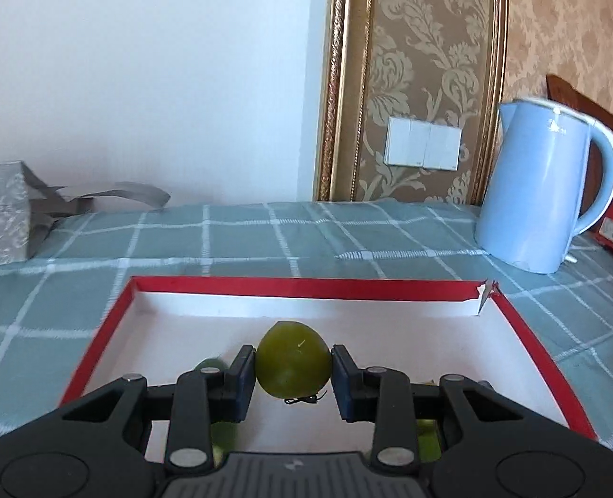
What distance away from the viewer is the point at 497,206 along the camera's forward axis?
438mm

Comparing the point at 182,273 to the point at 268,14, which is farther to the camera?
the point at 268,14

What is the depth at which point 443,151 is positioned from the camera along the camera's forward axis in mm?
657

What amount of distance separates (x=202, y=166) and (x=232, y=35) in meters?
0.254

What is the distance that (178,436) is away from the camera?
62 millimetres

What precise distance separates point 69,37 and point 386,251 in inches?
25.63

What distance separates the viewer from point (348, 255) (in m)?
0.399

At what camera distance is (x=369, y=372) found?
0.335 ft

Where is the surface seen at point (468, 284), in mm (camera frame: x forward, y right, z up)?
(296, 147, -31)

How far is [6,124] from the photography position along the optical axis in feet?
1.532

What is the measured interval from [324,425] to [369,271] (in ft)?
0.669

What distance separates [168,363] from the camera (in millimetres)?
223

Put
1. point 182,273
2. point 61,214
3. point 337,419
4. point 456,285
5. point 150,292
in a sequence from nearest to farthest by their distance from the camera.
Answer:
1. point 337,419
2. point 150,292
3. point 456,285
4. point 182,273
5. point 61,214

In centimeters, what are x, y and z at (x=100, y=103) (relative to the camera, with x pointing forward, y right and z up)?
(52.4, -36.9, 27.0)

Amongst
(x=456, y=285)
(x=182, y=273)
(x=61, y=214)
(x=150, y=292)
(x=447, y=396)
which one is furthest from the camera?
(x=61, y=214)

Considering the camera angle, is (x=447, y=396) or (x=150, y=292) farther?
(x=150, y=292)

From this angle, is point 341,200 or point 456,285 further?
point 341,200

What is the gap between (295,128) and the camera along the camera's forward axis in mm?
652

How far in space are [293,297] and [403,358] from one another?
9.8 centimetres

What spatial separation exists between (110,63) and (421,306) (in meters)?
0.624

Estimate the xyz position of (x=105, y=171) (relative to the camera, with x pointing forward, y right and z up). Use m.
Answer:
(0.580, -0.376, 0.152)

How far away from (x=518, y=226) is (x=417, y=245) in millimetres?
147

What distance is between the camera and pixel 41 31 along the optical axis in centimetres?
41.9
